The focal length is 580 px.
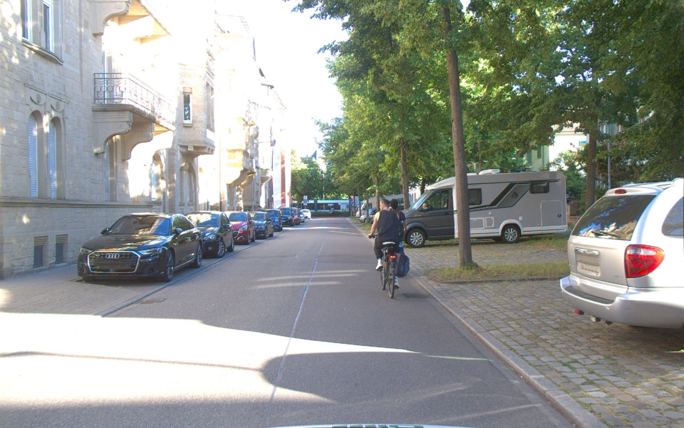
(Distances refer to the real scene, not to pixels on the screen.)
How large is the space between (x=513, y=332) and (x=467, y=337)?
0.60 meters

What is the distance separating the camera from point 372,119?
25.5m

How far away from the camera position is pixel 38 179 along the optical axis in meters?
14.7

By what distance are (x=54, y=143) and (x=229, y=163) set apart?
23359 mm

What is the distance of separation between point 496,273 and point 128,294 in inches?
299

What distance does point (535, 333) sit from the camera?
7.16 meters

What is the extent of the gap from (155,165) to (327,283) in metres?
15.8

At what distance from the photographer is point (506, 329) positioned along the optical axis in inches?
297

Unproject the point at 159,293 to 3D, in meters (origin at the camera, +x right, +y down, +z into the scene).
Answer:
(-3.79, 1.59, 11.62)

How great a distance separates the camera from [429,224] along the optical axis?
2214cm

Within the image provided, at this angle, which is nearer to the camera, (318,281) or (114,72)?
(318,281)

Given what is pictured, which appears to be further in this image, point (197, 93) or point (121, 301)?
point (197, 93)

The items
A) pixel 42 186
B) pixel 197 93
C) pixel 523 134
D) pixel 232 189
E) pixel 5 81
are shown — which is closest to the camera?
pixel 5 81

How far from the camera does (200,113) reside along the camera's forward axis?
91.0 ft

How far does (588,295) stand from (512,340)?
1.04m

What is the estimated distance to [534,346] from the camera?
657cm

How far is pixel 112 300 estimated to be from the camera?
1043cm

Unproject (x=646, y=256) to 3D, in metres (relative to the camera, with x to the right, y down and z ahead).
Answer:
(2.94, 0.43, 5.66)

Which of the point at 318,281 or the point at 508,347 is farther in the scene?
the point at 318,281

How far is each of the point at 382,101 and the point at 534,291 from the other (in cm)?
1678

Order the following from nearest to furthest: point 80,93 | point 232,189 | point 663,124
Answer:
1. point 663,124
2. point 80,93
3. point 232,189

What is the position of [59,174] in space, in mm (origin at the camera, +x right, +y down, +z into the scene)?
(-7844, -936, 15655)

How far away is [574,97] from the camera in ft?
57.0
